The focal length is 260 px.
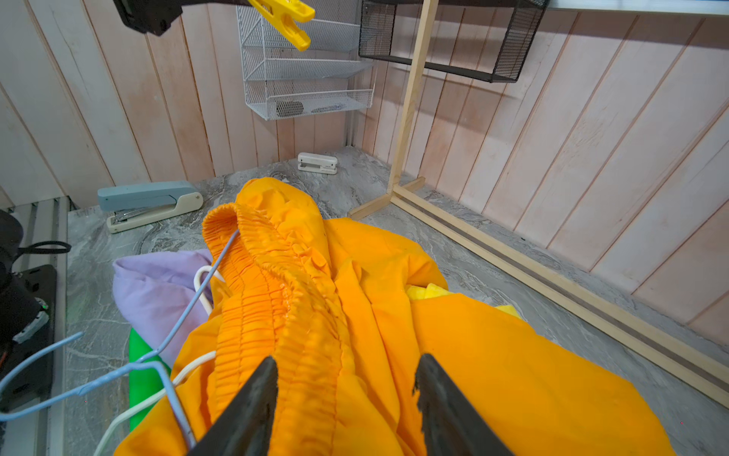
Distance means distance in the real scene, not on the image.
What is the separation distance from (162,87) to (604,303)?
0.85m

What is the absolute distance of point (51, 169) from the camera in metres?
0.48

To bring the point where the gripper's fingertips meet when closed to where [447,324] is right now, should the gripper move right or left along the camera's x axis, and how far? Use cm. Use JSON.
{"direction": "right", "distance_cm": 7.3}

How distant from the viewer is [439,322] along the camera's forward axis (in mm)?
194

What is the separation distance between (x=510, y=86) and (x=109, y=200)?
76.4 cm

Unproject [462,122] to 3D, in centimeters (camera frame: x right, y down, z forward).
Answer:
(27.2, -23.0, 61.4)

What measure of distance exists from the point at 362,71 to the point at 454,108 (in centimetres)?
27.1

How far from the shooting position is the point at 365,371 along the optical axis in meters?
0.15

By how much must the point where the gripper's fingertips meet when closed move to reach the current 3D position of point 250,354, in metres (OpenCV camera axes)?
(-0.057, 0.018, 0.050)

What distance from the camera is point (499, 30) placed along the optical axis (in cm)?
50.5

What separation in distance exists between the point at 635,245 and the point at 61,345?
853 millimetres

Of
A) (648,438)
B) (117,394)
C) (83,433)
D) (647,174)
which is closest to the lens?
(648,438)

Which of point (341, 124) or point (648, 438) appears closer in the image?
point (648, 438)

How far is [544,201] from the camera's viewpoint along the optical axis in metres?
0.53

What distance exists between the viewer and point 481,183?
0.62 m

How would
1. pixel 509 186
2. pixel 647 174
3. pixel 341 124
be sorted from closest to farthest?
1. pixel 647 174
2. pixel 509 186
3. pixel 341 124

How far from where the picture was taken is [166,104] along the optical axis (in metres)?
0.55

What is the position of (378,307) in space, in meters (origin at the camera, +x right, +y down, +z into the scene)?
(0.021, 0.057, 0.187)

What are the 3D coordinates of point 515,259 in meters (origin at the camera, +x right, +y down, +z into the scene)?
(0.289, 0.056, 0.443)

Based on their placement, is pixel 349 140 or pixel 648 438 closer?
pixel 648 438

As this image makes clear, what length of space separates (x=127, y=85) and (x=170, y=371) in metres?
0.55

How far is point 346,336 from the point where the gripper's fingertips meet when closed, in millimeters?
66

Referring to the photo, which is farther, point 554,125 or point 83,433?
point 554,125

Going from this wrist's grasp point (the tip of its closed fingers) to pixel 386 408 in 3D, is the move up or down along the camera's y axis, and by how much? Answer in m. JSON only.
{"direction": "down", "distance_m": 0.043}

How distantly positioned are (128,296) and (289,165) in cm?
53.8

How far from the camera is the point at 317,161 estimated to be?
674 millimetres

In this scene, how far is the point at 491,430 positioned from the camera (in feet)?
0.20
